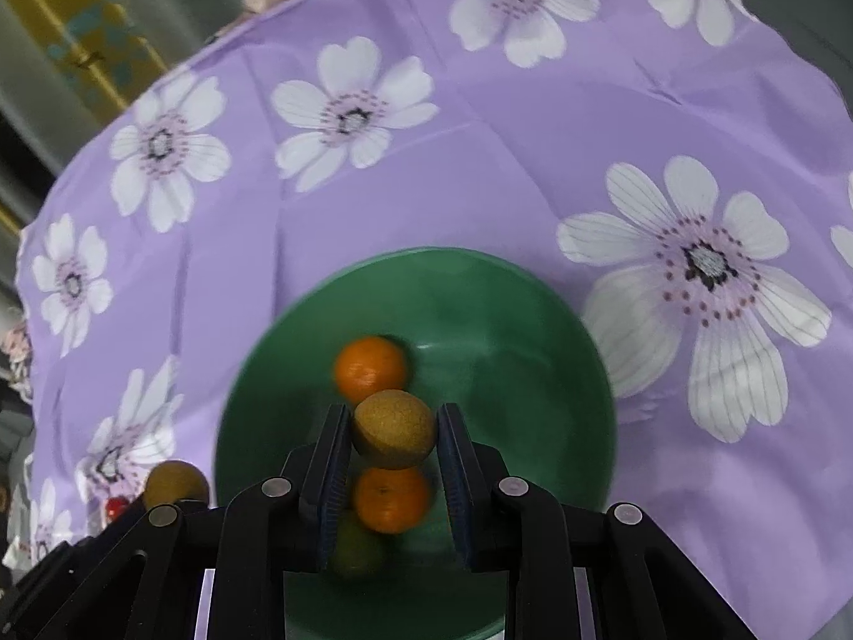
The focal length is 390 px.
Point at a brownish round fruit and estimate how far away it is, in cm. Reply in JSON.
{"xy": [394, 430], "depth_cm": 11.1}
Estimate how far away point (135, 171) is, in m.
0.466
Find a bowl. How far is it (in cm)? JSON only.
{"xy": [491, 312], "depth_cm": 20.9}
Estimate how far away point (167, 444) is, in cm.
28.1
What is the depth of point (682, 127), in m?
0.294
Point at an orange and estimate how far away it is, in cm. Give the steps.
Pixel: (370, 368)
Opposite edges: (333, 380), (404, 355)
Apparent size = √((404 - 333)² + (380 - 355)²) = 75 px
Physical size ≈ 4.8 cm
Depth = focal length × physical size / apparent size = 390 × 4.8 / 75 = 25.0 cm
